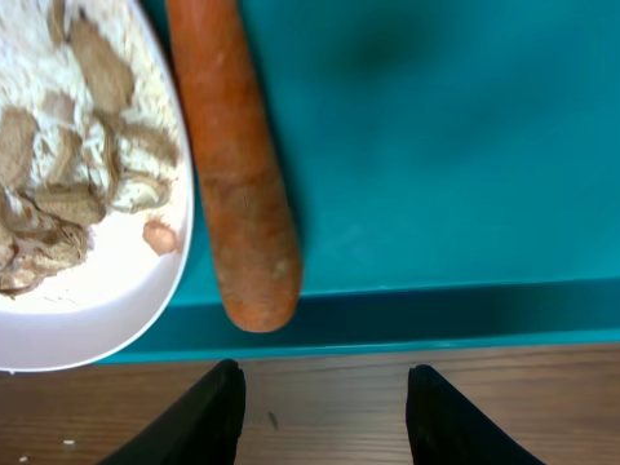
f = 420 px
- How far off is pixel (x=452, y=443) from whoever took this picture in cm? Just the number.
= 6.3
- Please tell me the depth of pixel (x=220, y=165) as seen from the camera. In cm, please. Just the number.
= 11.4
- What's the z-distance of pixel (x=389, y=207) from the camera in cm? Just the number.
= 13.7
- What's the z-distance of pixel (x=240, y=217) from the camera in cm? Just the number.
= 11.8
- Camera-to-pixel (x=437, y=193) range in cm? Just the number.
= 13.2
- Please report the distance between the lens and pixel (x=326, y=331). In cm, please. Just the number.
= 15.4
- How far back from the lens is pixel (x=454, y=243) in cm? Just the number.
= 14.0
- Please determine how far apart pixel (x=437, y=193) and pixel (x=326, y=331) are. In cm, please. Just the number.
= 6.4
